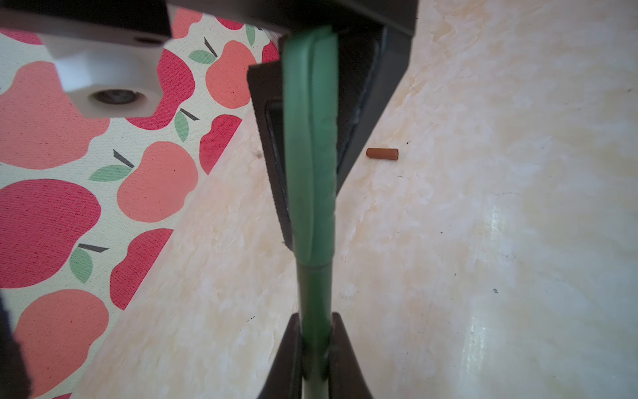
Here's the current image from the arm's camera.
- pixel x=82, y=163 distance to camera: 44.2 cm
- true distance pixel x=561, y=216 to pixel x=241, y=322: 32.6 cm
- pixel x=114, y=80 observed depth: 9.7 cm
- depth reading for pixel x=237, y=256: 34.8 cm
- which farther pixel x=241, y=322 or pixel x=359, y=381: pixel x=241, y=322
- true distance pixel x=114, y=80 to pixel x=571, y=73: 34.9 cm
